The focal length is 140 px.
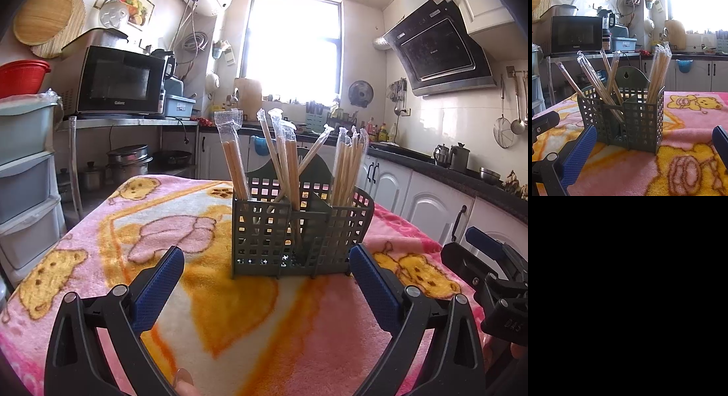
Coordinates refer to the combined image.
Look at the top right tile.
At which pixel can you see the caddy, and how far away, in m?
(624, 118), 0.265 m

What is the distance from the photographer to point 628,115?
260 mm

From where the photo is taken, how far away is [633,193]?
0.176m

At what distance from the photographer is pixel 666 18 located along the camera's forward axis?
1.934 metres

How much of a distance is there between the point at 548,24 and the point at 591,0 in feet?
2.789

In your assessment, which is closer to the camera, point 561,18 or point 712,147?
point 712,147

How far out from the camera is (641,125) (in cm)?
25.7

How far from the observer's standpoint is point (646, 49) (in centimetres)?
200.7

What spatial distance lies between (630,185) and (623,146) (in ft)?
0.350

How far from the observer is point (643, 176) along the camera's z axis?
0.683ft

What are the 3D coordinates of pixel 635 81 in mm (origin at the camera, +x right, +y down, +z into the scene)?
(11, -35, 313)

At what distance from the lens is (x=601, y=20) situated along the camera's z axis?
3.074 ft

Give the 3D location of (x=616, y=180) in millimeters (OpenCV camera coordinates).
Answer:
(-26, 133, 204)

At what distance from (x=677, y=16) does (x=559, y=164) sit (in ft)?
7.821

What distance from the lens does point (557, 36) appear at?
0.796m

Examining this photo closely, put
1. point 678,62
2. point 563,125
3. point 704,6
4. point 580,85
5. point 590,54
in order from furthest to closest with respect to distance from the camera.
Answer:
point 704,6
point 678,62
point 580,85
point 590,54
point 563,125

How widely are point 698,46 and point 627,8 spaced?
117.2 centimetres

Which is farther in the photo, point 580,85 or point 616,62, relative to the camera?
point 580,85

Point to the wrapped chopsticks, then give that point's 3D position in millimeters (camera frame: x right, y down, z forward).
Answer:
(659, 74), at (58, -47, 276)

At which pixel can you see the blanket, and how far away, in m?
(679, 179), 0.191 m
